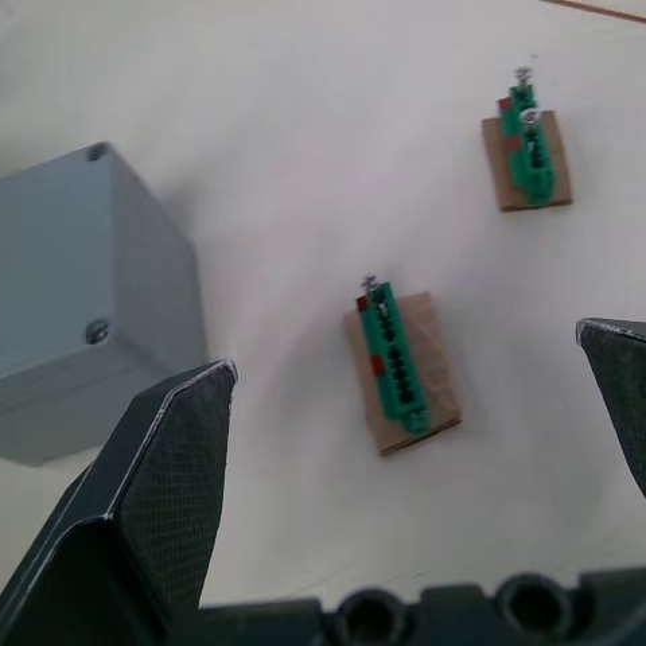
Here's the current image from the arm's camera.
I need the width of the green terminal block seen at (400,389). Roughly is fine.
Something like 0.01 m.
Can you tell how far the green terminal block seen at (400,389) is from the camera? Roughly is fine.
Around 0.15 m.
